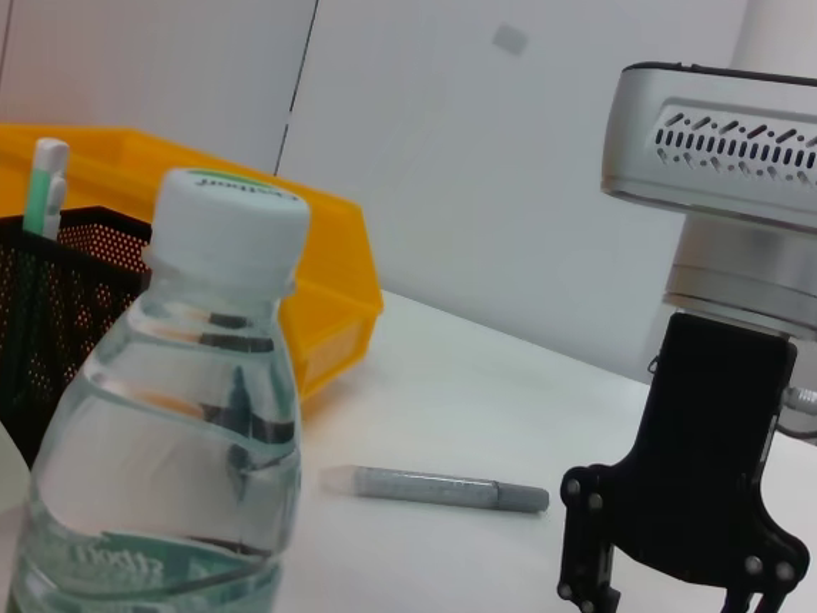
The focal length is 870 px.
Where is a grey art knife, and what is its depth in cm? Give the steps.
Location: (439, 489)
Opposite edges: (321, 478), (548, 500)
Size in pixels = sqrt((548 - 321)**2 + (500 - 478)**2) = 228 px
Physical size ~ 12.6 cm
Depth = focal length * physical size / size in pixels = 870 * 12.6 / 228 = 48.1 cm
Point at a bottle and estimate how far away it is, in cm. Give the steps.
Location: (190, 414)
Opposite edges: (70, 384), (300, 429)
Size in pixels = sqrt((300 - 70)**2 + (429 - 384)**2) = 234 px
Physical size ~ 4.9 cm
Depth = focal length * physical size / size in pixels = 870 * 4.9 / 234 = 18.2 cm
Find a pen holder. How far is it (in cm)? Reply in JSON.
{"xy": [47, 308], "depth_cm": 35.6}
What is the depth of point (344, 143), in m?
0.86
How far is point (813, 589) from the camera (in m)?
0.48
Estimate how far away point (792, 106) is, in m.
0.24
